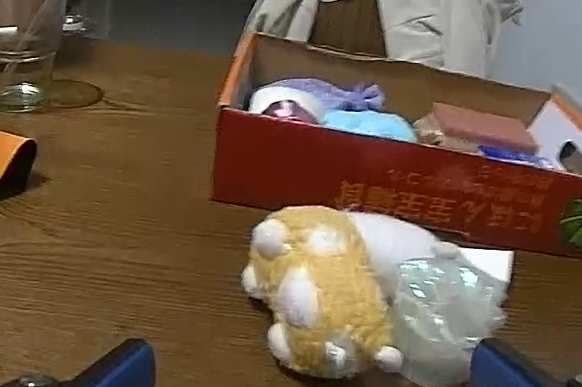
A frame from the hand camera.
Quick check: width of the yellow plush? approximately 5.4 cm
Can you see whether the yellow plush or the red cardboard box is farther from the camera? the red cardboard box
